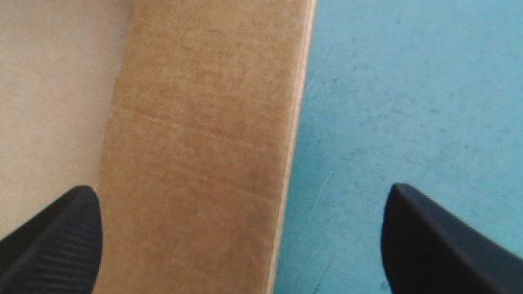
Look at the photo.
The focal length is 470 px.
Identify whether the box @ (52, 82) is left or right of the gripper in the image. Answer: The lateral correction needed for the box @ (52, 82) is to the left.
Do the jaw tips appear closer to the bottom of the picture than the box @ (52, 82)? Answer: Yes.
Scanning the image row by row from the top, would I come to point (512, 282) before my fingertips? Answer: No.
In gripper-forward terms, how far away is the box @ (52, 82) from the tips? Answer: Moving straight along its axis, the tool tip reaches the level of the box @ (52, 82) after 161 millimeters.
